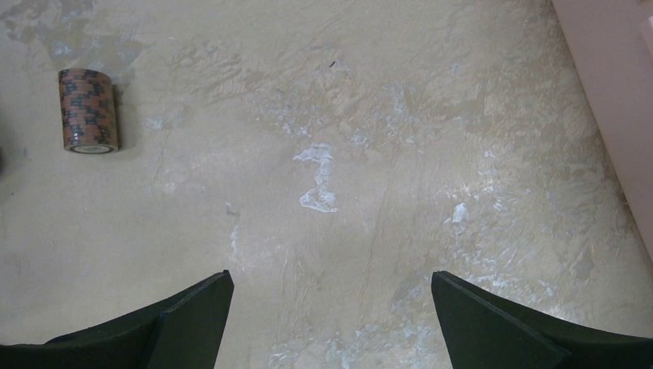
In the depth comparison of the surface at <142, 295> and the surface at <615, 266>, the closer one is the surface at <615, 266>.
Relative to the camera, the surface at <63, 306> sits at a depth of 0.327 m.
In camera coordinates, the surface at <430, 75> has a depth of 0.285 m.
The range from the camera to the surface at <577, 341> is 0.061 m.
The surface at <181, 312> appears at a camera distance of 0.096 m.
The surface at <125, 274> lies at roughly 0.319 m from the camera.
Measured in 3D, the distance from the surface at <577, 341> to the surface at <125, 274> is 0.348 m.
